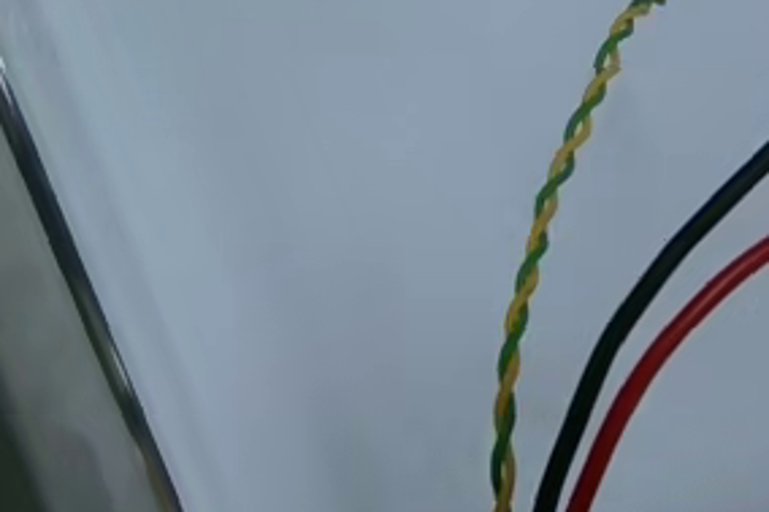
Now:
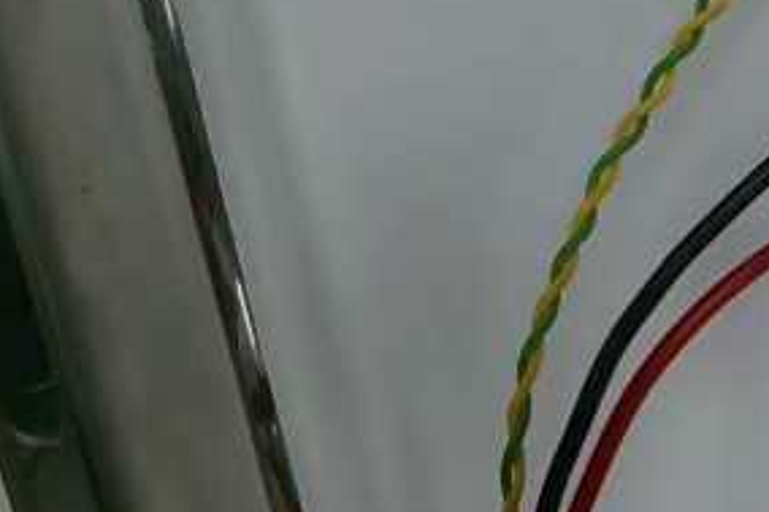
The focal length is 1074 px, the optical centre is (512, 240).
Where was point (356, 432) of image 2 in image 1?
[84, 127]
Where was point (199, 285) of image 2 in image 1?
out of view
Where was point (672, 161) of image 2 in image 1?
out of view
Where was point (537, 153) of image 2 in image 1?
out of view
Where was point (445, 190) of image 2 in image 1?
out of view
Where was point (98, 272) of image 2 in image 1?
out of view
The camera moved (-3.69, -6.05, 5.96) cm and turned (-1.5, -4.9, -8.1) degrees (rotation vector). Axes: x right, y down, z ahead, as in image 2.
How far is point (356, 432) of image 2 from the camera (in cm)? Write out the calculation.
Same point in image 1: (84, 127)
Lens distortion: small
Corrected for the turn = (84, 127) rotated by (1.5, 4.9, 8.1) degrees = (207, 51)
Parallax in y = 51 - 432 = -381 px
Pixels from centre = 51 - 240 = -189 px
Depth = (focal length * move down - pixels from centre * move ahead) / parallax = (1074 * (-6.05) - (-189) * 5.96) / (-381) = (-6497.7 - (-1126.44)) / (-381) = -5371.26 / (-381) = 14.1 cm
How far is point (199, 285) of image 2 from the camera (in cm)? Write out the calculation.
Same point in image 1: out of view, so can't triangulate
Estimated depth: about 12.8 cm
